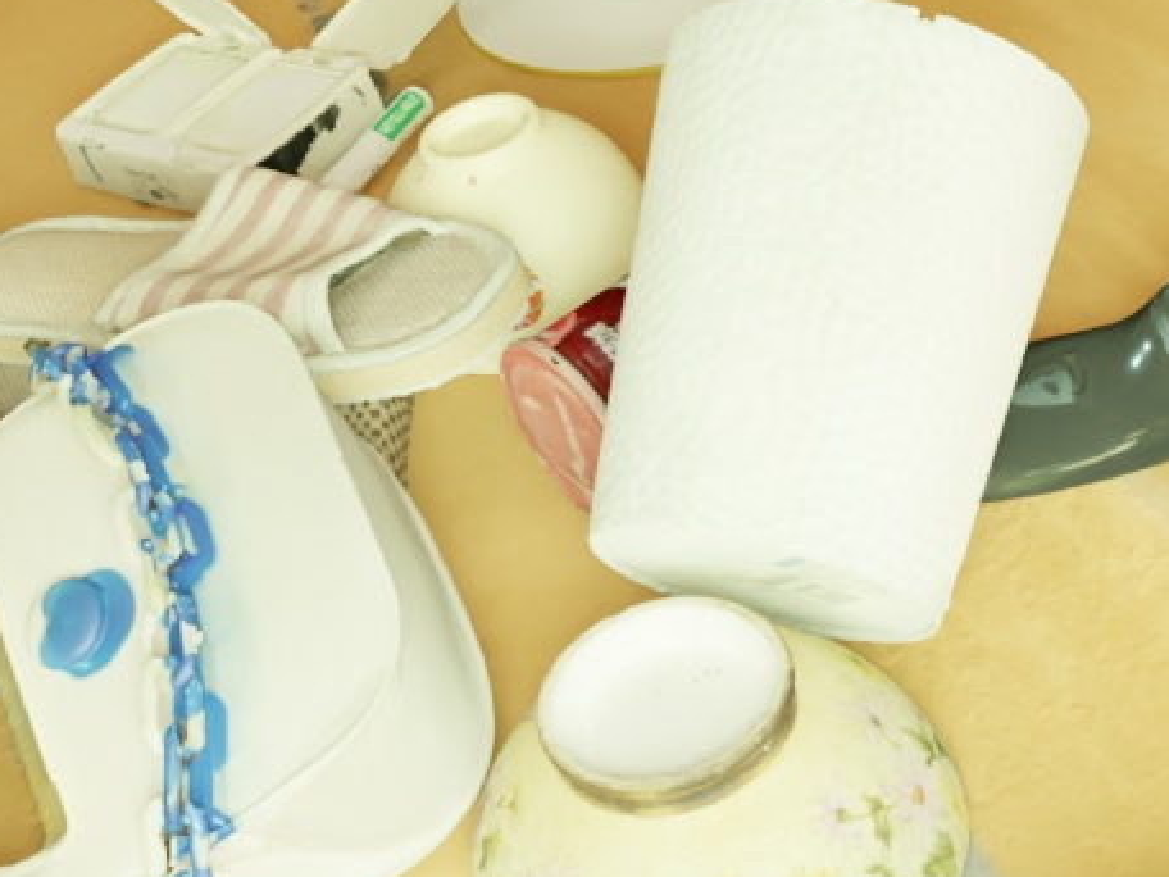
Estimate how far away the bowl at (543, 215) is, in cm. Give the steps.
Endpoints: (440, 109), (616, 287)
Physical span ~ 9.7 cm
Apparent span = sqrt((616 - 440)**2 + (287 - 109)**2) = 250 px
Focal length ~ 2350 px
Depth = focal length * physical span / apparent span = 2350 * 9.7 / 250 = 91.2 cm
